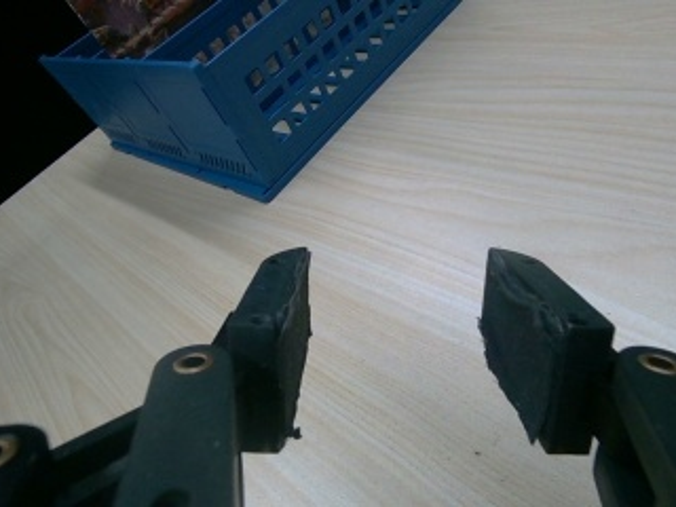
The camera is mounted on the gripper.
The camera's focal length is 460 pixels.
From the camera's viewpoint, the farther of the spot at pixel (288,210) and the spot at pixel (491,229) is the spot at pixel (288,210).
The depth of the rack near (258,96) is 27.4 cm.
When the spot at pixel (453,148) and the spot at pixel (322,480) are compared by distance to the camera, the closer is the spot at pixel (322,480).
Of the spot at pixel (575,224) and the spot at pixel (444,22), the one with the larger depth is the spot at pixel (444,22).
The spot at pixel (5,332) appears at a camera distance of 31.7 cm.
